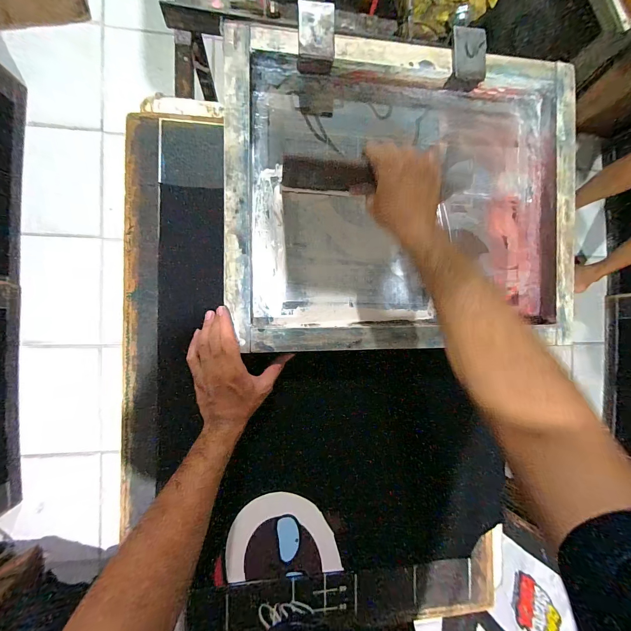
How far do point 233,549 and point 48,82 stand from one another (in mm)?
1662

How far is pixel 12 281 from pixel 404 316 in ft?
4.534

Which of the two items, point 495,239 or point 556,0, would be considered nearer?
point 495,239

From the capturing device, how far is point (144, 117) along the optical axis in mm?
449

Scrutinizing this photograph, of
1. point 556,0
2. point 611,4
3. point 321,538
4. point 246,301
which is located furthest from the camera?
point 556,0

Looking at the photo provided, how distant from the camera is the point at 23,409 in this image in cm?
112.7

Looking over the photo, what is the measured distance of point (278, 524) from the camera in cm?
46.9

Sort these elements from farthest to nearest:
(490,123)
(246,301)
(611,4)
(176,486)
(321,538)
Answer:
1. (611,4)
2. (490,123)
3. (321,538)
4. (246,301)
5. (176,486)

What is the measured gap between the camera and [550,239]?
1.696 feet

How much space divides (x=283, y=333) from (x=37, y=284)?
49.87 inches

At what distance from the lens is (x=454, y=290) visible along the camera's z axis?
0.305 m

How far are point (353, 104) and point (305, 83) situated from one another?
81mm

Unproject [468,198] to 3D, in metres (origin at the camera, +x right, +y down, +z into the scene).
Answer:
(0.259, -0.197, 0.510)

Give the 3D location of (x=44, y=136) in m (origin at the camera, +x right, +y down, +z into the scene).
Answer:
(-1.044, -0.691, 1.167)

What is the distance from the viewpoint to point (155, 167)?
0.447 metres

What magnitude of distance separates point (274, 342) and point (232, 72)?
387 millimetres

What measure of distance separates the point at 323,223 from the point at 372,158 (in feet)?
0.443

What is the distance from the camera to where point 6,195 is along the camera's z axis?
108.2 centimetres

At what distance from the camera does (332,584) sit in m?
0.488

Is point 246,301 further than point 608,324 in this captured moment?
No

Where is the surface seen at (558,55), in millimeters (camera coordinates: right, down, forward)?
(738, -790, 918)

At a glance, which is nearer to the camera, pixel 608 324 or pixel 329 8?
pixel 329 8

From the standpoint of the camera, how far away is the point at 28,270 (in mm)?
1141
